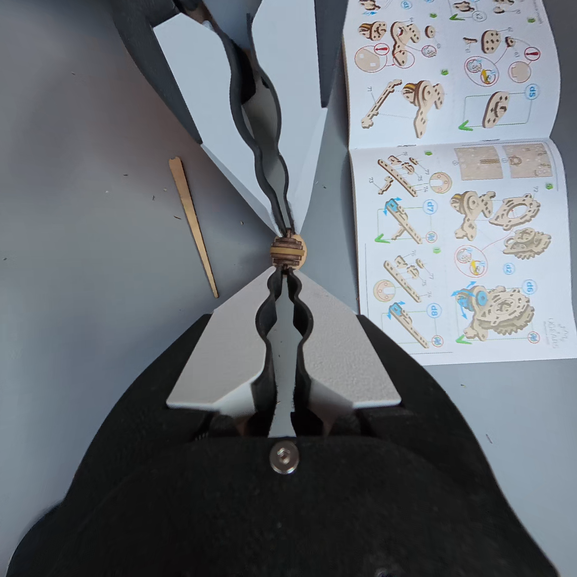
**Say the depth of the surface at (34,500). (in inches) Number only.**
6.2

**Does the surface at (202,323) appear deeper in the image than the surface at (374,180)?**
No

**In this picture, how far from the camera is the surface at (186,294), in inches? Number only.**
6.7

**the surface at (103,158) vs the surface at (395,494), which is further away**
surface at (103,158)

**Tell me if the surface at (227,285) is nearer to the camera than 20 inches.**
Yes

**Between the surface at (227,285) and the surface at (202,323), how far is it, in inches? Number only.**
3.1

